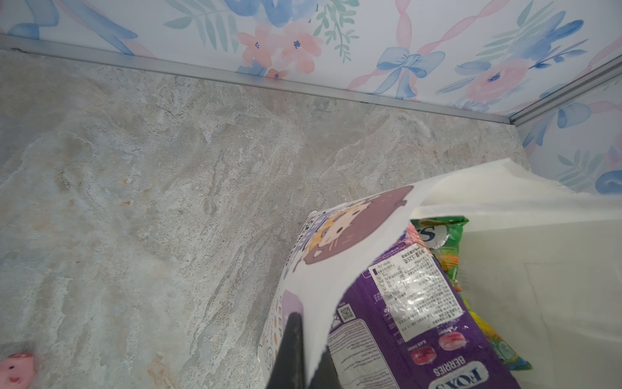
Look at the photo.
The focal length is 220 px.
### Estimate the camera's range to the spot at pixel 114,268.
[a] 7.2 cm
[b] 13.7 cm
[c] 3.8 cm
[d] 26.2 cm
d

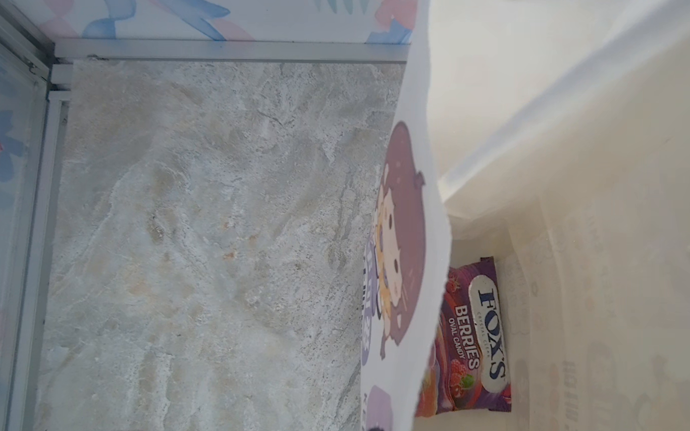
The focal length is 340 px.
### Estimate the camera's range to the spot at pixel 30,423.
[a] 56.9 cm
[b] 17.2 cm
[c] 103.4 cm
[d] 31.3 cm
d

